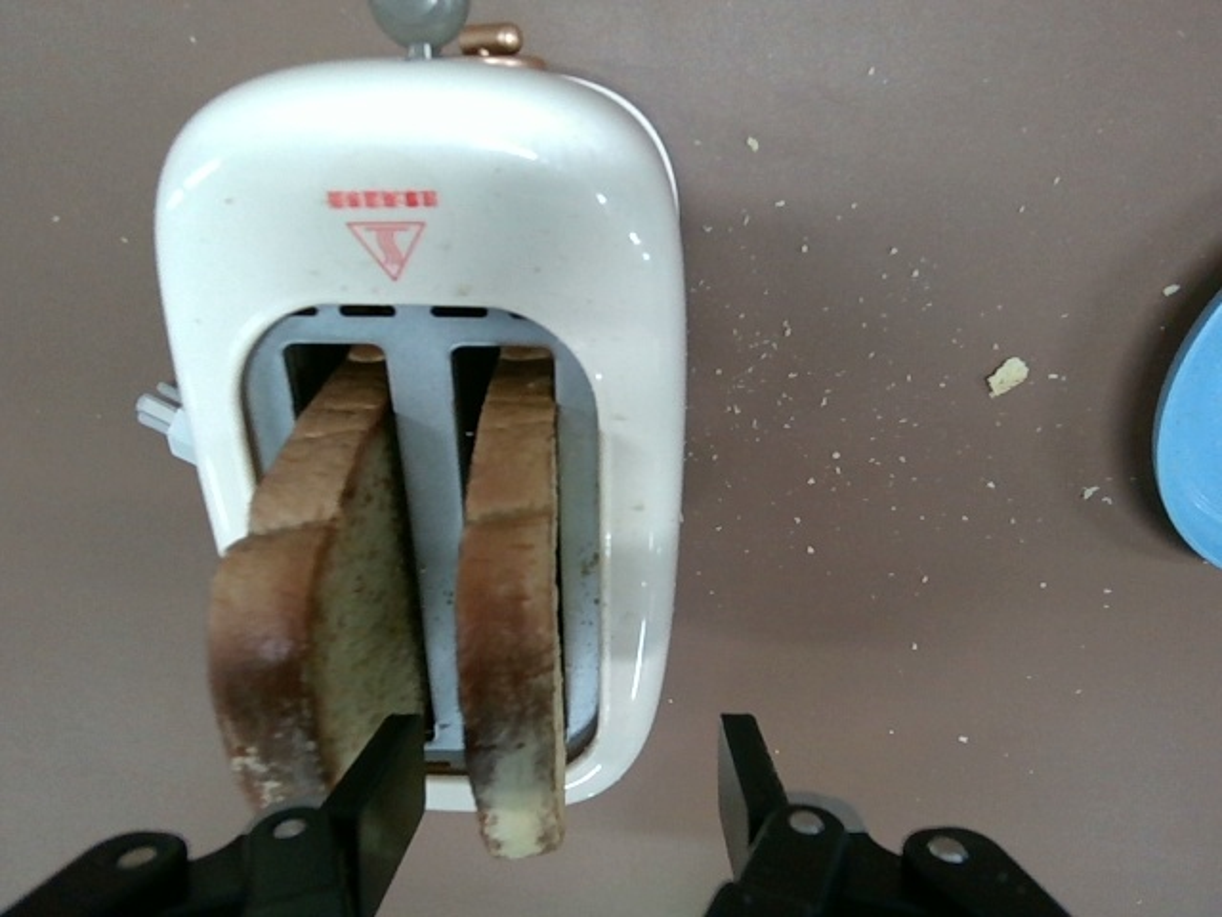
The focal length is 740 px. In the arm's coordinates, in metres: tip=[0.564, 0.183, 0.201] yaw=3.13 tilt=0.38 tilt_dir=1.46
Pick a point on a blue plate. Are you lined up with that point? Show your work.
Blue plate: pixel (1192, 438)
Where the gripper would land: (570, 746)
Error right in the image ≈ 0.270 m
Error up in the image ≈ -0.017 m (measured parallel to the ground, though from here the point appears above the landing spot)
Image right, in the arm's axes = (cos(yaw), sin(yaw)) = (cos(3.13), sin(3.13)) = (-1.000, 0.012)
Image up, in the arm's axes = (-sin(yaw), cos(yaw)) = (-0.012, -1.000)
Move = error right · image right + error up · image up = 0.270 · (-1.000, 0.012) + (-0.017) · (-0.012, -1.000) = (-0.270, 0.020) m
Target = tip + move = (0.564, 0.183) + (-0.270, 0.020) = (0.294, 0.203) m
Distance to move = √((-0.270)² + 0.020²) = 0.271 m
Lined up (within 0.02 m)? 0.271 ≥ 0.02, so no
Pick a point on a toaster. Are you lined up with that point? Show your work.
Toaster: pixel (419, 213)
Where the gripper would land: (570, 746)
Error right in the image ≈ -0.032 m
Error up in the image ≈ 0.108 m
Image right, in the arm's axes = (cos(yaw), sin(yaw)) = (cos(3.13), sin(3.13)) = (-1.000, 0.012)
Image up, in the arm's axes = (-sin(yaw), cos(yaw)) = (-0.012, -1.000)
Move = error right · image right + error up · image up = -0.032 · (-1.000, 0.012) + 0.108 · (-0.012, -1.000) = (0.031, -0.108) m
Target = tip + move = (0.564, 0.183) + (0.031, -0.108) = (0.595, 0.075) m
Distance to move = √(0.031² + (-0.108)²) = 0.112 m
Lined up (within 0.02 m)? 0.112 ≥ 0.02, so no
